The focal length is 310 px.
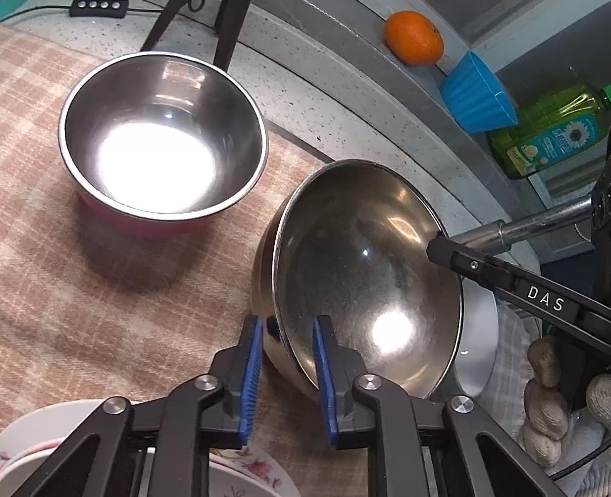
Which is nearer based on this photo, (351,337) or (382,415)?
(382,415)

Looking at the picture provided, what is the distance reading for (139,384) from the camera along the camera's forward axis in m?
0.137

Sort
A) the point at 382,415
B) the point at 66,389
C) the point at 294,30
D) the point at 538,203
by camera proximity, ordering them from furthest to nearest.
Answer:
1. the point at 538,203
2. the point at 294,30
3. the point at 66,389
4. the point at 382,415

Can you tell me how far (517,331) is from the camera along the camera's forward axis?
40.9cm

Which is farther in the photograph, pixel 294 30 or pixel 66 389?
pixel 294 30

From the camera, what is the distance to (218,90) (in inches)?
6.33

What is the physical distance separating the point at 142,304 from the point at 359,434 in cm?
13.5

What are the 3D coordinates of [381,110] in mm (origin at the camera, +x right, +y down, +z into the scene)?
(95, -168, 337)

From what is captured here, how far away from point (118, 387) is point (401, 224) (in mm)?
202

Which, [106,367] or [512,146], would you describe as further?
[512,146]

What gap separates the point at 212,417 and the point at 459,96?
395 mm

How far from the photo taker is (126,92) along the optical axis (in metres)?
0.137

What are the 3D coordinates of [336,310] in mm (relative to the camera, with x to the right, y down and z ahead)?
(18, 35, 170)

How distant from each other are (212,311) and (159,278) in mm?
37

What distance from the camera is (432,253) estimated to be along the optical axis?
0.628 ft

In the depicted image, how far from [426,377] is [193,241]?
6.62 inches

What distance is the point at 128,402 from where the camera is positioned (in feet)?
0.209

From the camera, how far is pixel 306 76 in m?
0.315

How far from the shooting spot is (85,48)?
186 millimetres

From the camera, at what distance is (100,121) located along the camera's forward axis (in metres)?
0.132

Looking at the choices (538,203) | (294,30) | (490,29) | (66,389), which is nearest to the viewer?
(66,389)

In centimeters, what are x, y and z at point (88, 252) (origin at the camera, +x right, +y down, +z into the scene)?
(-12.1, 0.3, 14.0)

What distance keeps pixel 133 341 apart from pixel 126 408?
0.092 m
